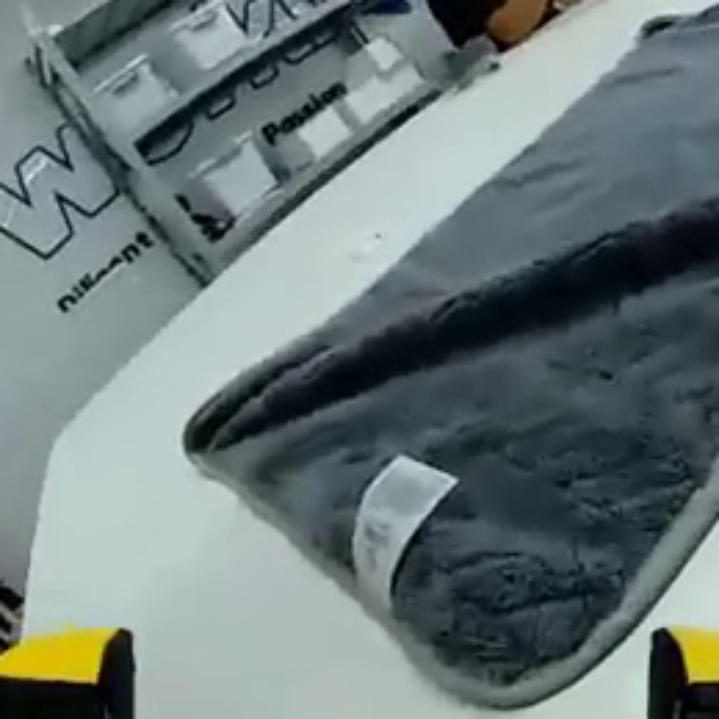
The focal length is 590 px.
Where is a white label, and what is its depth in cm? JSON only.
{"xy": [399, 521], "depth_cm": 19.6}
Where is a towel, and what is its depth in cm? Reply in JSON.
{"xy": [609, 322], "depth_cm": 23.1}
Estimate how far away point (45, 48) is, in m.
1.72
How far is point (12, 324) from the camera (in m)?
2.29
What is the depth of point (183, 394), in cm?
59.8
